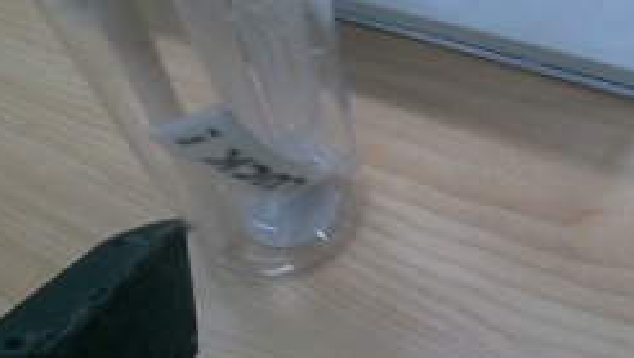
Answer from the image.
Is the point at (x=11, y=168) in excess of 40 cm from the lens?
Nope
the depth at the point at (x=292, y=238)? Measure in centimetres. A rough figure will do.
About 22 cm
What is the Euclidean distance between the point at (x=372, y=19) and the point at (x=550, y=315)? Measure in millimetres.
About 187 mm
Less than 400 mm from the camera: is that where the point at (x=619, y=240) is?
Yep
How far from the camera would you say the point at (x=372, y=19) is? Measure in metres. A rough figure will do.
About 0.30 m
